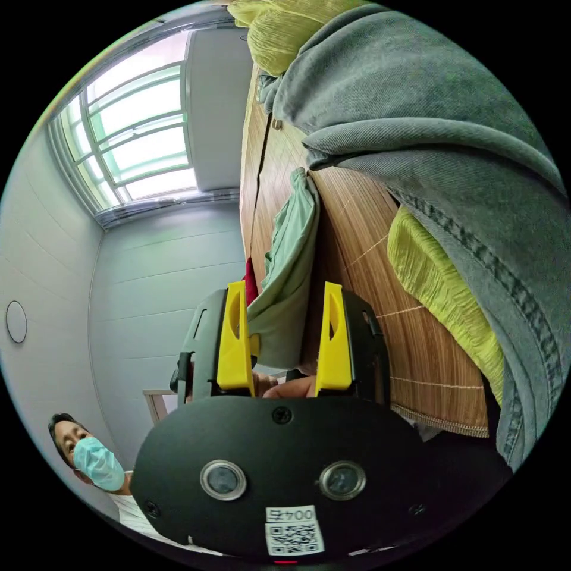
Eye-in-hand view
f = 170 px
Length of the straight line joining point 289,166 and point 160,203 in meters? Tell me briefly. Roughly 2.974 m.
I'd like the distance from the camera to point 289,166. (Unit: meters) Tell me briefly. 0.355 m.
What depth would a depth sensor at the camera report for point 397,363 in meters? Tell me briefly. Close to 0.151 m.
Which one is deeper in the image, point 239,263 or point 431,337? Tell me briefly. I think point 239,263.
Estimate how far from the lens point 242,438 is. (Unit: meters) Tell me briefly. Somewhere near 0.038 m.
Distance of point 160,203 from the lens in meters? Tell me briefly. Looks like 2.067 m.
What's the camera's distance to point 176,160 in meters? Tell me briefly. Looks like 1.582 m.
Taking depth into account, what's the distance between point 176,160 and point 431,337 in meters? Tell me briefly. It's about 2.942 m.
